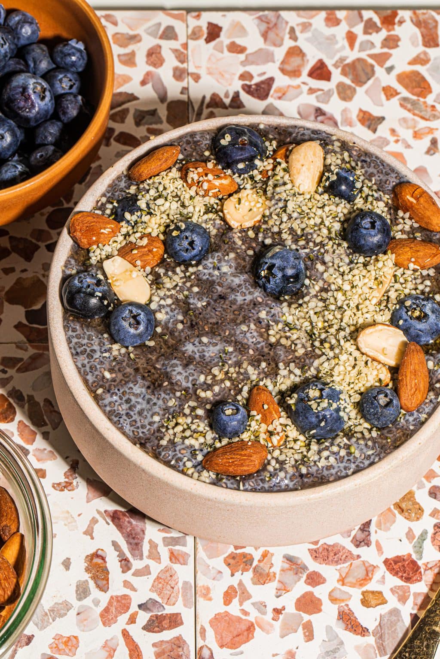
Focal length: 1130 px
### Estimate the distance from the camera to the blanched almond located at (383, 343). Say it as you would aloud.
thirty-eight centimetres

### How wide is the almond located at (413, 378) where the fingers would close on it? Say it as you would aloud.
one centimetre

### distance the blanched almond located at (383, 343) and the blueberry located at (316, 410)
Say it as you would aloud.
three centimetres

